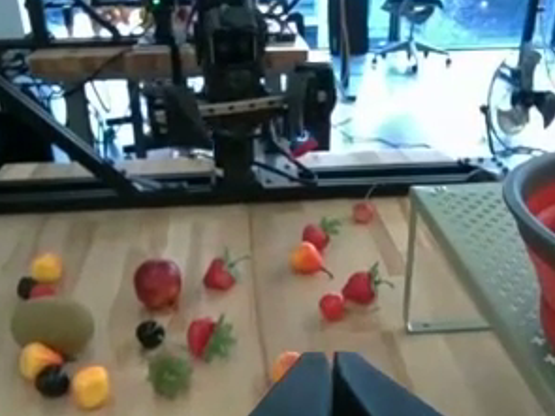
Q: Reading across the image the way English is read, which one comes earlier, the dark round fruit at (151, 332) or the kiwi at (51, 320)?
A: the kiwi
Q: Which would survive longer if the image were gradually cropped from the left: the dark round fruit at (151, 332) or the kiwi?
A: the dark round fruit
